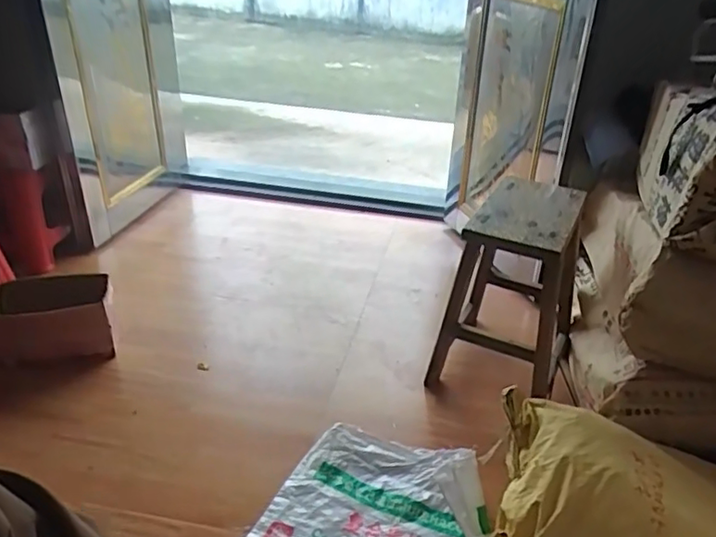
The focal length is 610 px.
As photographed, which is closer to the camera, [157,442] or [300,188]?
[157,442]

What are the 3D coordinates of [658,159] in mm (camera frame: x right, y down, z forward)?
(726, -263, 1427)

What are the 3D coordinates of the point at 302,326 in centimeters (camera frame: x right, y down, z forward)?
(-16.8, 17.7, 186.2)

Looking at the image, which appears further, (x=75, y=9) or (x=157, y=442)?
(x=75, y=9)

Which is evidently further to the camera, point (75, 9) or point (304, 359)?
point (75, 9)

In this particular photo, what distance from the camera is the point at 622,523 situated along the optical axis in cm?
105.5

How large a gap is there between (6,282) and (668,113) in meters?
1.80

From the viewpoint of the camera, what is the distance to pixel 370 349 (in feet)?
5.94

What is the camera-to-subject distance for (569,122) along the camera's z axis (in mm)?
1928

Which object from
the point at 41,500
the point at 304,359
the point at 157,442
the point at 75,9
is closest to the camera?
the point at 41,500

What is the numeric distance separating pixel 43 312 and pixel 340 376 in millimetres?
797

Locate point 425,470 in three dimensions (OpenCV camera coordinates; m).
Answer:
(0.159, 0.473, 1.407)

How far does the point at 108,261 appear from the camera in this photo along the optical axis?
7.354 feet

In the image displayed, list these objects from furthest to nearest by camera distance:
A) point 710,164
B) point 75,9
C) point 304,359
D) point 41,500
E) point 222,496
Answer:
1. point 75,9
2. point 304,359
3. point 222,496
4. point 710,164
5. point 41,500

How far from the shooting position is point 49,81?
2134mm

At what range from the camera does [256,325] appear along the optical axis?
1.87 metres

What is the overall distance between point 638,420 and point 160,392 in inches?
47.96

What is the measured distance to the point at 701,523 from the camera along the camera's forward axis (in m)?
1.07

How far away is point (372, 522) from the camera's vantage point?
4.287 ft

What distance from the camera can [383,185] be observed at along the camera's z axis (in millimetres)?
2788

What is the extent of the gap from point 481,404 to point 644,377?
409 millimetres

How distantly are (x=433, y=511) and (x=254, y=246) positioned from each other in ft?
4.32

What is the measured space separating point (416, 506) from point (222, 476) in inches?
17.48
